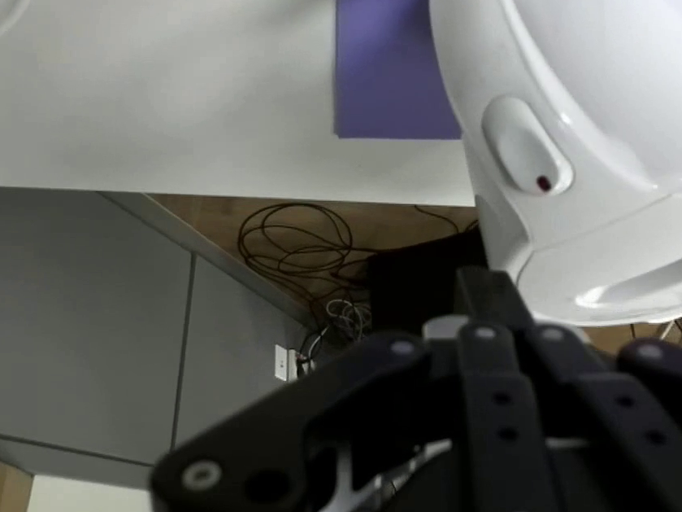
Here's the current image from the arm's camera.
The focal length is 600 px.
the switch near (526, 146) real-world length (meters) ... 0.036
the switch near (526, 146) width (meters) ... 0.017
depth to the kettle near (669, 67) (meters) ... 0.210
